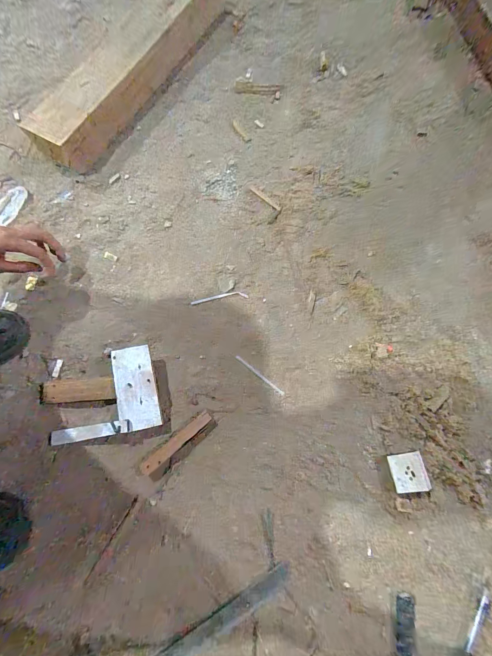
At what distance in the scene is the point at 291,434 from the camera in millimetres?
451

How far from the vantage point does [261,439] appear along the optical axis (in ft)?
1.484

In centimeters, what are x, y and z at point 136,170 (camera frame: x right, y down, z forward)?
(-22.3, -32.2, 58.7)

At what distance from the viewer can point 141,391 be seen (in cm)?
45.4

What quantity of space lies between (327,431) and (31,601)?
45.2 centimetres

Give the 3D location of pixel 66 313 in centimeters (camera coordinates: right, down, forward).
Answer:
(-31.6, -2.6, 51.7)

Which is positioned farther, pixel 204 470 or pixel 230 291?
pixel 230 291

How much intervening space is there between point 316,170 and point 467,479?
1.898ft

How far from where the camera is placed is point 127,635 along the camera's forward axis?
38.9 cm

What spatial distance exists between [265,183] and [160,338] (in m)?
0.361

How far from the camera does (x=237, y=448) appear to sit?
450mm

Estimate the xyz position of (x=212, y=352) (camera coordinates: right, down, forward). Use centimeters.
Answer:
(-5.6, 4.1, 49.3)

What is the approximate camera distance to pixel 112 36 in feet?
2.418

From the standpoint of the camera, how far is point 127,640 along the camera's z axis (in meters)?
0.387

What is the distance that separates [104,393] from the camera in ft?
1.528

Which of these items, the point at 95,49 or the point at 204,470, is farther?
the point at 95,49

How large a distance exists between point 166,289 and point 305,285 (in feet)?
0.814

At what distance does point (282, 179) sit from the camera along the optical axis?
0.564 m

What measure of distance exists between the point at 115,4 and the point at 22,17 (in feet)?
0.840

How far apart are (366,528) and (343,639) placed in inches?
5.20

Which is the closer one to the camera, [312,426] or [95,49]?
[312,426]
